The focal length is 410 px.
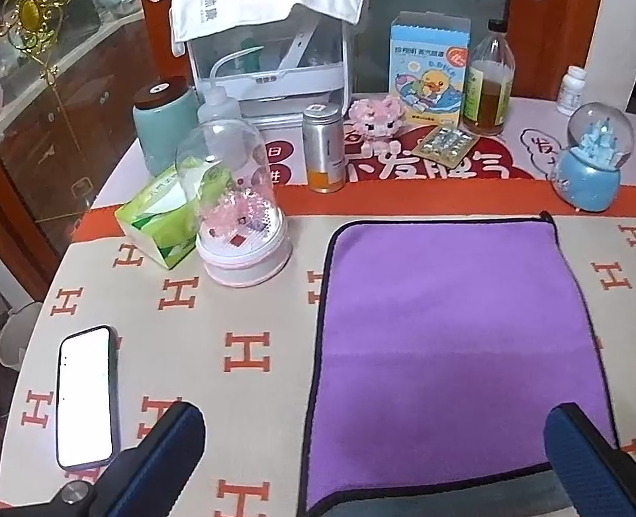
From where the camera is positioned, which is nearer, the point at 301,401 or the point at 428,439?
the point at 428,439

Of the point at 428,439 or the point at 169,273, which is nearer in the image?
the point at 428,439

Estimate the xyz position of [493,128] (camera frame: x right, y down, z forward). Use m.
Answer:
(0.286, -0.223, 0.613)

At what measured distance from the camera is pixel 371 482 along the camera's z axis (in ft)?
0.958

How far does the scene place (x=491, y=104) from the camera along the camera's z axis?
58.0 centimetres

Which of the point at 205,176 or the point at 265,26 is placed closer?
the point at 205,176

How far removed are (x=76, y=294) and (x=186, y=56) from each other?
47.4 cm

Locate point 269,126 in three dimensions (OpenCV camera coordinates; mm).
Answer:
(-89, -230, 681)

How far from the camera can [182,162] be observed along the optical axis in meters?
0.356

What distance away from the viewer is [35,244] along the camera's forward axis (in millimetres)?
1105

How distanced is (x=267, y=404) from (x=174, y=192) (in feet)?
0.907

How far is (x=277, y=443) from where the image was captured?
12.88 inches

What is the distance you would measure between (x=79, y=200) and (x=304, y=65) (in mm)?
874

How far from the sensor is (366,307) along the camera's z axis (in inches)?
16.05

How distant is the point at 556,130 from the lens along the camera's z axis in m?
0.641

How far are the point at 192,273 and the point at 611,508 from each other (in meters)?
0.465

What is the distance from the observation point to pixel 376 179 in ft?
1.831

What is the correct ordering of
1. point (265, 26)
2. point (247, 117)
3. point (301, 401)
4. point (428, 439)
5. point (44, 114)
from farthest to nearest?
point (44, 114), point (247, 117), point (265, 26), point (301, 401), point (428, 439)

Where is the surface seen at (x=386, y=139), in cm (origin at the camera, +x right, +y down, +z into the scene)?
(10.0, -18.0, 58.9)

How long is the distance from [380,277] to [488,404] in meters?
0.175

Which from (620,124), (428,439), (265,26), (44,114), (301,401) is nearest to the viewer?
(428,439)

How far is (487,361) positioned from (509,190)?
0.282 metres

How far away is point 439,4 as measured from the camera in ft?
2.132
